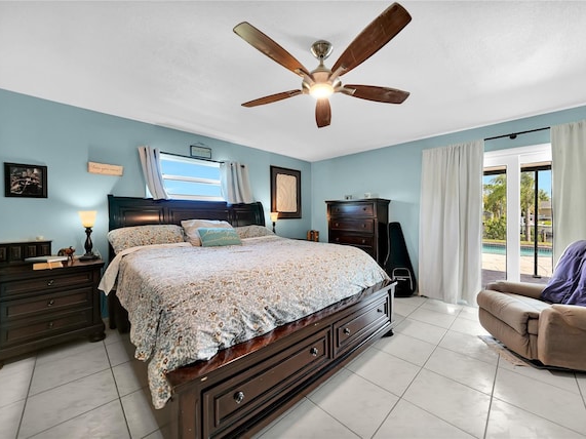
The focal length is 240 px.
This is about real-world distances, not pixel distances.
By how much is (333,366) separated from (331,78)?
7.06 ft

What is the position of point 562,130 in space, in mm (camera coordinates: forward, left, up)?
(2706, -3080, 1010)

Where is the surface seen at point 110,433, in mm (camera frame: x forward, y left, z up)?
(1456, 1064, -1251)

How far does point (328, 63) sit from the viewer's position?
6.40 ft

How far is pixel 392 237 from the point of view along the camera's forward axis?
161 inches

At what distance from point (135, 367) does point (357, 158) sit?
4434 mm

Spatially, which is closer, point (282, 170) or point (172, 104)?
point (172, 104)

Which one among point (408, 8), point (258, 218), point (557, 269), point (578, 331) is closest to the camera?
point (408, 8)

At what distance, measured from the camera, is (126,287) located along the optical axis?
6.64ft

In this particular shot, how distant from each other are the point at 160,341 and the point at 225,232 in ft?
6.30

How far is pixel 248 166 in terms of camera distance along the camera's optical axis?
4.37 m

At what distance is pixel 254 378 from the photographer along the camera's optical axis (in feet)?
4.58

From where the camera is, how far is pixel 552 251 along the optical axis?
278cm

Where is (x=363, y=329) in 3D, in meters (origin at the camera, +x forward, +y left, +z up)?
(2.22, -0.65, -1.01)

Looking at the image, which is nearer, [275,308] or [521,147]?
[275,308]

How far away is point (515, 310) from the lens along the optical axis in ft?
6.79

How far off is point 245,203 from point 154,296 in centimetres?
285

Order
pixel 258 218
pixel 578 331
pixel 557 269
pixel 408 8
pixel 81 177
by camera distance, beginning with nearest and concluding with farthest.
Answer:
pixel 408 8 < pixel 578 331 < pixel 557 269 < pixel 81 177 < pixel 258 218

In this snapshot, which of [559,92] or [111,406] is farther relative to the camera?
[559,92]

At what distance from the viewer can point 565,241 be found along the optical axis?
2.68 metres

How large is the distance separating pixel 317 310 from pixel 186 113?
8.86 ft

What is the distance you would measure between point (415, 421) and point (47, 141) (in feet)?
13.5

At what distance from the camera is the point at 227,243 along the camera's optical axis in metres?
3.04
